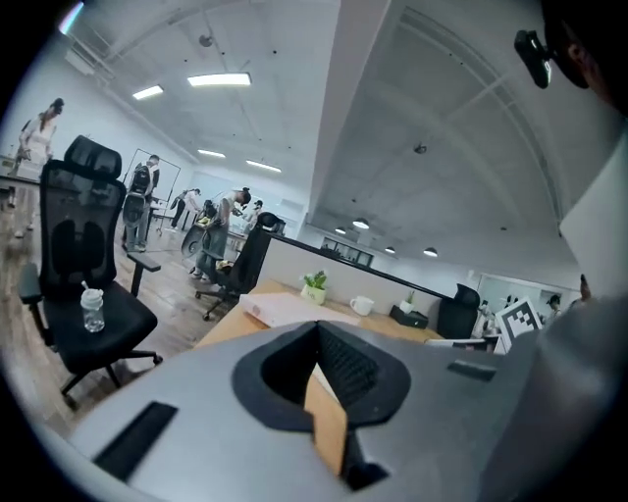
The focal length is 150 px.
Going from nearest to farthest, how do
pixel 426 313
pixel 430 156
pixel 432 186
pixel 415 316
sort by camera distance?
1. pixel 415 316
2. pixel 426 313
3. pixel 430 156
4. pixel 432 186

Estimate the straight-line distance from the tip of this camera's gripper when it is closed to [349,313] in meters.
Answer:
0.727

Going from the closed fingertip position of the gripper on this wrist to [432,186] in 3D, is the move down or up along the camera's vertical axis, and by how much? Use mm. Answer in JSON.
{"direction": "up", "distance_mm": 1612}

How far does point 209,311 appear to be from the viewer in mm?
1218

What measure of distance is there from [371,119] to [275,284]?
310.5 centimetres

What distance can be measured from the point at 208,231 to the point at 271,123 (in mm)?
3164

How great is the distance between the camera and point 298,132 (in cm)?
313.5

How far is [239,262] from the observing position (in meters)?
1.200

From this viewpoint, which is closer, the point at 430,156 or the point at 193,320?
the point at 193,320

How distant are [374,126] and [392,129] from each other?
1.105ft

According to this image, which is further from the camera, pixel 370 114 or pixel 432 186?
pixel 432 186

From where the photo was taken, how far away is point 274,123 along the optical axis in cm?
292.0

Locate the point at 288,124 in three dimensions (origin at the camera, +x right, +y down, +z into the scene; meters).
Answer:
(-0.626, -2.944, 2.886)

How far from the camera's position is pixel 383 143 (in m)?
2.563

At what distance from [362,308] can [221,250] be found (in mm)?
1847

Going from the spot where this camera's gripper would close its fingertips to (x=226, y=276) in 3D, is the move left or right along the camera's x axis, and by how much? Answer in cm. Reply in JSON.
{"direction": "left", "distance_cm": 87.5}

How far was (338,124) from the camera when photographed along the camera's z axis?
1.128 m

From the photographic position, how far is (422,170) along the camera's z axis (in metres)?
2.744

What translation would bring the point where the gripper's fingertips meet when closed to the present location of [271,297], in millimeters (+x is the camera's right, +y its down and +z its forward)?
(-162, 122, 380)

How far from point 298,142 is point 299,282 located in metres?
4.076

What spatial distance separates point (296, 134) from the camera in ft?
10.537

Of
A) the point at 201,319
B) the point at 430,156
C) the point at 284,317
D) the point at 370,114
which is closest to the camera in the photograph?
the point at 284,317

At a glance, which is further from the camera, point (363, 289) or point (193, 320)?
point (193, 320)

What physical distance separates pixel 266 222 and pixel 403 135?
2945 millimetres

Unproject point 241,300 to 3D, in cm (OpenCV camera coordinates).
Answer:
(-22.4, 16.2, 40.9)

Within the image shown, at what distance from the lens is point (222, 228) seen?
172.4cm

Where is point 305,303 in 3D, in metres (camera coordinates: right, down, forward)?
(-0.036, 0.212, 0.536)
